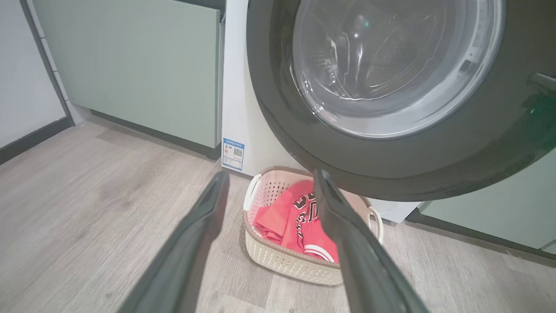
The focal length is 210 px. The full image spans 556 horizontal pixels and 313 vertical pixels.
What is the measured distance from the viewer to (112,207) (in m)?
0.57

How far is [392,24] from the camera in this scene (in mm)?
389

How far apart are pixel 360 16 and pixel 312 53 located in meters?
0.11

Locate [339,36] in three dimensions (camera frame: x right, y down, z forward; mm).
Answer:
(124, -265, 432)

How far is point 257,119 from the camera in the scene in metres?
0.56

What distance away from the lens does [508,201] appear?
1.784ft

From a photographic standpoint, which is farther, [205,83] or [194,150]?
[194,150]

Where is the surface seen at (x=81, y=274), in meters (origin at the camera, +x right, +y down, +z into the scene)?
(-0.432, 0.240, 0.440)

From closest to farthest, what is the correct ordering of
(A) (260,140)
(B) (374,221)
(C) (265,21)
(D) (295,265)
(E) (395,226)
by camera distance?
(C) (265,21) → (D) (295,265) → (B) (374,221) → (A) (260,140) → (E) (395,226)

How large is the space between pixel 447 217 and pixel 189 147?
88.1 centimetres

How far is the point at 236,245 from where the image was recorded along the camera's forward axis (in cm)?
55.7

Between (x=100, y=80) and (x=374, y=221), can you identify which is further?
(x=100, y=80)

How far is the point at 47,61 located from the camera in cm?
63.0

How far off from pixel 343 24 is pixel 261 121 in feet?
0.93

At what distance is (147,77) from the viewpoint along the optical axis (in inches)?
23.25

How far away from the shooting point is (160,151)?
771 mm

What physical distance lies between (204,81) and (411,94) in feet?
1.62

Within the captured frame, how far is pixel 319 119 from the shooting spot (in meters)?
0.49

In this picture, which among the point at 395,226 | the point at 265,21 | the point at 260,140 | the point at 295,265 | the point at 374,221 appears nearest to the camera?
the point at 265,21

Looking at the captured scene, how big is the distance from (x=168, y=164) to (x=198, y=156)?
10.6cm

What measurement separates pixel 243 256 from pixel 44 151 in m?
0.75

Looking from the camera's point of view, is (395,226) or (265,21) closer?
(265,21)

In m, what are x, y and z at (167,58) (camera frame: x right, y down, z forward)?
(-0.286, -0.275, 0.540)
